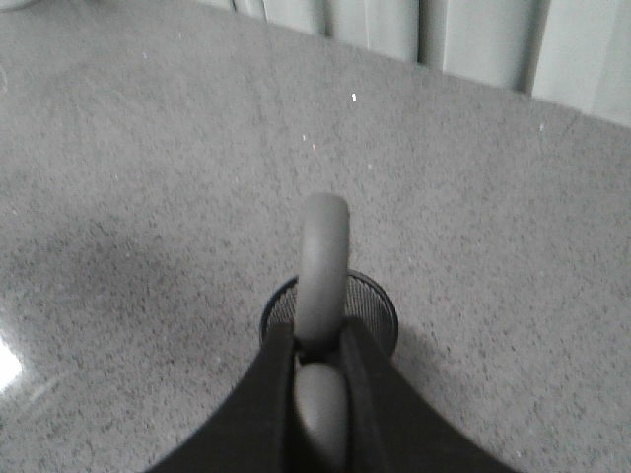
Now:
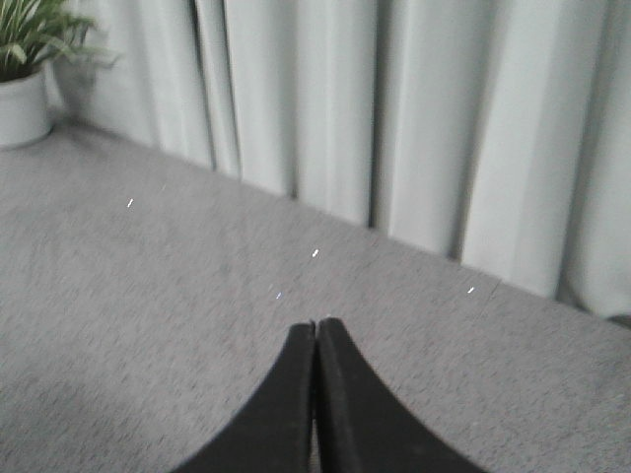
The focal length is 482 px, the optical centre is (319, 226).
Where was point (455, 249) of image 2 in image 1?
[524, 80]
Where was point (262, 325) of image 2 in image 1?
[298, 179]
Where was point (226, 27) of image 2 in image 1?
out of view
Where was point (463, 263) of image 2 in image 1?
[534, 95]
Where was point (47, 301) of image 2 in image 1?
[70, 164]
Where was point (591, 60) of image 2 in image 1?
out of view
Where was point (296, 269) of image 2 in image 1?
[333, 116]
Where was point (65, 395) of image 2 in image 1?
[97, 257]
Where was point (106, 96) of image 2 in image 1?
out of view
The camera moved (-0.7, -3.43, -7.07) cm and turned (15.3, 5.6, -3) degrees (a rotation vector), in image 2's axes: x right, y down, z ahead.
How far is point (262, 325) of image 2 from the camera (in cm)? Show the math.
In image 1: (298, 179)
Lens distortion: small
Corrected for the turn = (298, 179) rotated by (-15.3, -5.6, 3) degrees = (249, 307)
Parallax in y = 307 - 325 = -18 px
Pixels from centre = 307 - 226 = 81 px
Depth = (focal length · move down - pixels from centre · move ahead) / parallax = (482 · (-3.43) - 81 · (-7.07)) / (-18) = (-1653.26 - (-572.67)) / (-18) = -1080.59 / (-18) = 60.0 cm
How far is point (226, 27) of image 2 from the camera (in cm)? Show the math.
In image 1: out of view, so can't triangulate
Depth ≈ 75.1 cm
